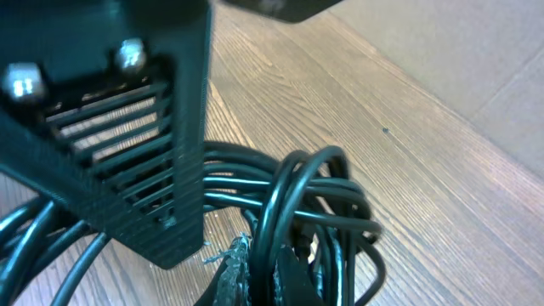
[INFO] range to the spot at (x=110, y=118) (centimetres): 6.9
[INFO] range to the spot at (x=407, y=246) (centimetres): 31.5
[INFO] range to the spot at (x=70, y=99) (centimetres): 6.2
[INFO] range to the spot at (x=523, y=129) (centimetres): 41.9
[INFO] range to the spot at (x=246, y=46) (centimetres): 53.9
[INFO] range to the spot at (x=439, y=76) (centimetres): 50.3
[INFO] depth of the spot at (x=175, y=166) (centimetres): 7.7
